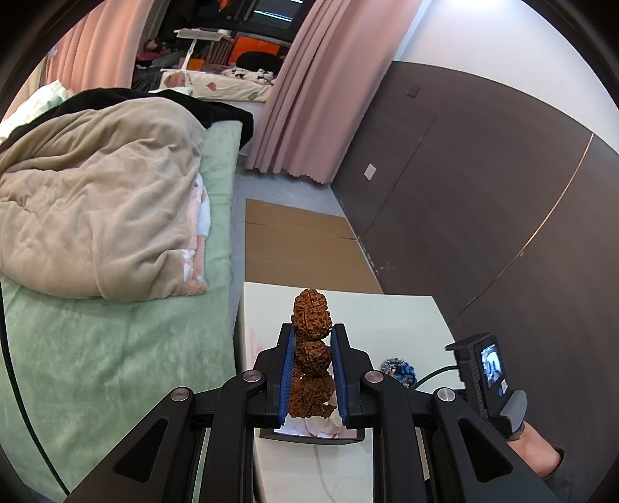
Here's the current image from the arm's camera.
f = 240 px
<question>Is the point at (338, 294) or is the point at (318, 230) the farther one from the camera?</question>
<answer>the point at (318, 230)</answer>
<question>From the camera's point of view, is the point at (334, 254) or the point at (205, 368) farther away?</question>
<answer>the point at (334, 254)</answer>
<question>70 centimetres — is the point at (291, 253) closer than that to the camera?</question>
<answer>no</answer>
<question>Would you say the point at (276, 129) or the point at (276, 468) is farther from the camera?</question>
<answer>the point at (276, 129)</answer>
<question>In the actual world, the point at (276, 129) is how far from the point at (318, 230)?</question>
<answer>72 centimetres</answer>
<question>Taking depth into account, what's the distance between the point at (334, 254) and the point at (276, 468)?</question>
<answer>114 centimetres</answer>
